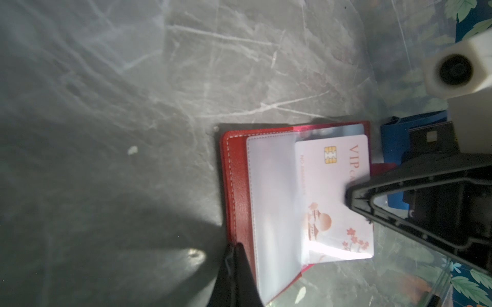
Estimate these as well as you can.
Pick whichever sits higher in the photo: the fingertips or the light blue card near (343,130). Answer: the light blue card near (343,130)
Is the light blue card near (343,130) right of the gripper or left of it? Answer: right
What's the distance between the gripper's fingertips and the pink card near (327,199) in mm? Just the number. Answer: 71
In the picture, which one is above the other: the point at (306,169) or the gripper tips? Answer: the point at (306,169)
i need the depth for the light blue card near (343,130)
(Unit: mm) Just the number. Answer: 129
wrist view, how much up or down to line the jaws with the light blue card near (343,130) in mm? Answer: 44 up
